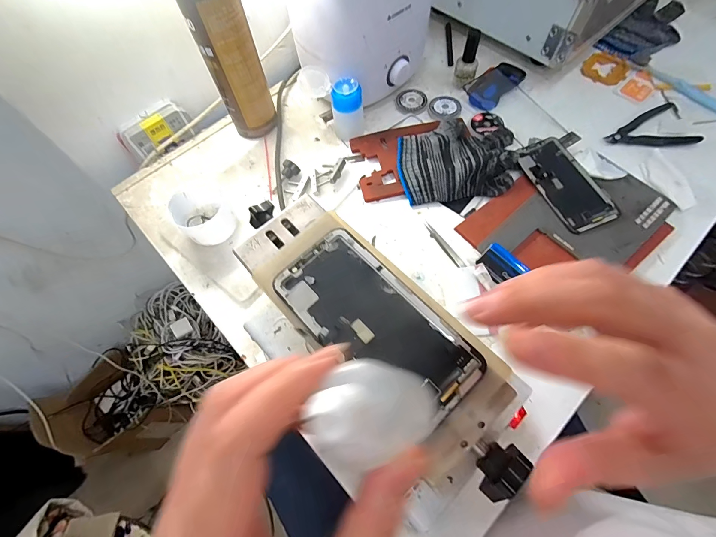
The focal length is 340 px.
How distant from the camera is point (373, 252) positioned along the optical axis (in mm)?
243

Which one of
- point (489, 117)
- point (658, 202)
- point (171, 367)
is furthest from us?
point (171, 367)

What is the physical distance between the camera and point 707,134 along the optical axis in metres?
0.448

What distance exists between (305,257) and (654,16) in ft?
2.390

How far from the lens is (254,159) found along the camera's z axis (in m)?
0.474

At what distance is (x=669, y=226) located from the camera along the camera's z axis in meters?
0.400

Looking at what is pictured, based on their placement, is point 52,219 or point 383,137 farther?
point 52,219

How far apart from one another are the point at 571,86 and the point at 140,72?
608 mm

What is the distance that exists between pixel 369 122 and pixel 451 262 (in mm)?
253

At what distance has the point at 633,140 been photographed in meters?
0.457

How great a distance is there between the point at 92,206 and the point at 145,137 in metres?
0.325

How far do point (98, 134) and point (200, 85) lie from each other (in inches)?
5.92

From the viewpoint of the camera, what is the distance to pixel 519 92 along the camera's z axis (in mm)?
506

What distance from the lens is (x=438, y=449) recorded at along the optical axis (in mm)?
193

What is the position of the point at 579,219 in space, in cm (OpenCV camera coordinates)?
(26.4, -5.9, 40.1)

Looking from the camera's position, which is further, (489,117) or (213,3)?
(489,117)

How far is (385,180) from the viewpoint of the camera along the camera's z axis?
0.458 meters

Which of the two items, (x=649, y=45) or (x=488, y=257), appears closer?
(x=488, y=257)

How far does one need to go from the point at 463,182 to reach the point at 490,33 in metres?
0.289

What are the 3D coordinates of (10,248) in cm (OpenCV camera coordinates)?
(-62.9, -3.7, 61.1)

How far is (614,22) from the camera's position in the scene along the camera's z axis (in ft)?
1.795

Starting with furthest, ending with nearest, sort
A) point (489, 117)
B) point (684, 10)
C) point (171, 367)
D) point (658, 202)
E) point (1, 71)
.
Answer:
point (171, 367), point (684, 10), point (489, 117), point (658, 202), point (1, 71)

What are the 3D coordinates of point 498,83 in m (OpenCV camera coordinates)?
(0.211, -0.277, 0.504)
